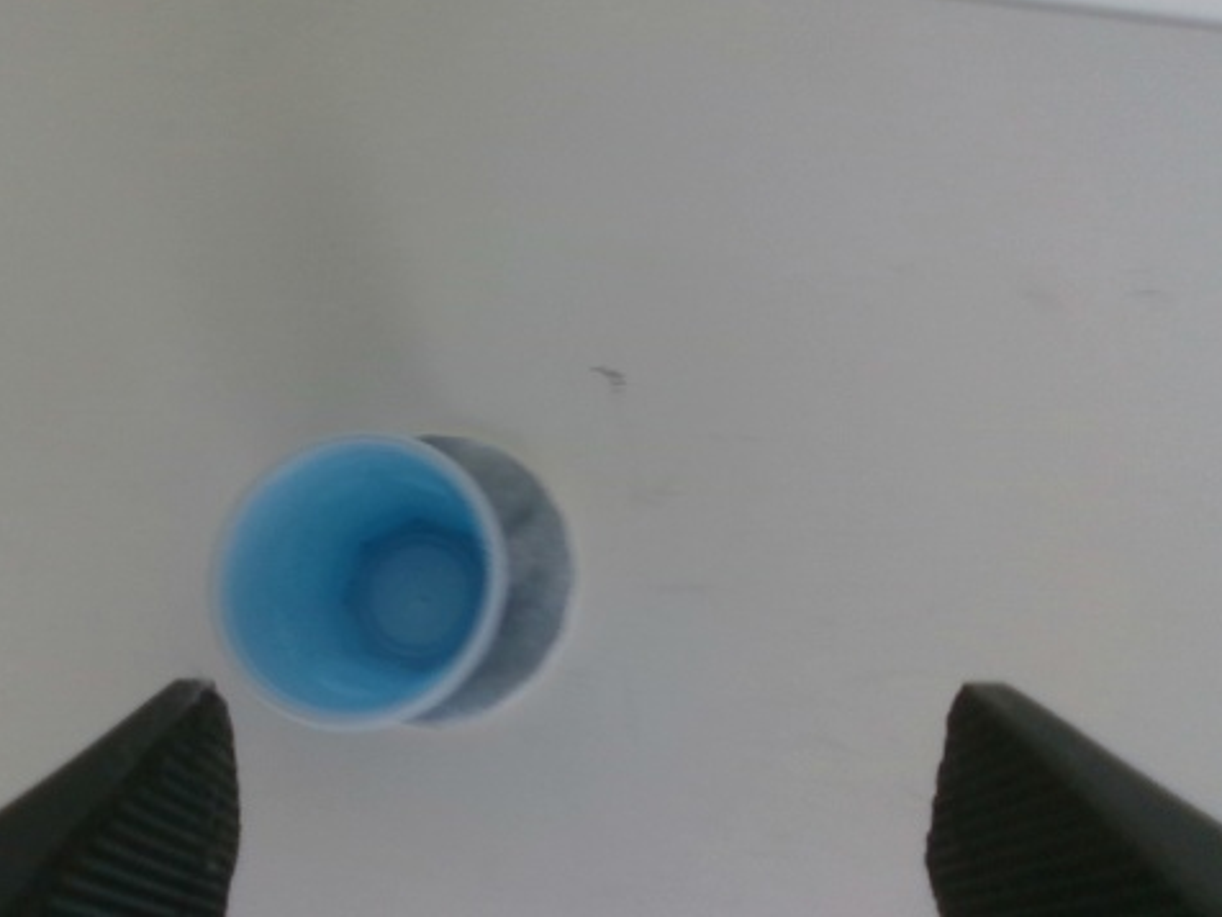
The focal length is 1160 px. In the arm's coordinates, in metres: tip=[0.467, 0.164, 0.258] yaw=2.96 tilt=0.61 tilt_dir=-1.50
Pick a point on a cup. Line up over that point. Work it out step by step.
Cup: at (363, 581)
Where the gripper would land: (679, 744)
Error right in the picture ≈ -0.096 m
Error up in the picture ≈ 0.047 m
Picture right, in the arm's axes = (cos(yaw), sin(yaw)) = (cos(2.96), sin(2.96)) = (-0.984, 0.181)
Picture up, in the arm's axes = (-sin(yaw), cos(yaw)) = (-0.181, -0.984)
Move = error right × picture right + error up × picture up = -0.096 × (-0.984, 0.181) + 0.047 × (-0.181, -0.984) = (0.086, -0.064) m
Goal = tip + move = (0.467, 0.164) + (0.086, -0.064) = (0.553, 0.100) m
Distance to move = √(0.086² + (-0.064)²) = 0.107 m
Lined up already (within 0.02 m)? 0.107 ≥ 0.02, so no
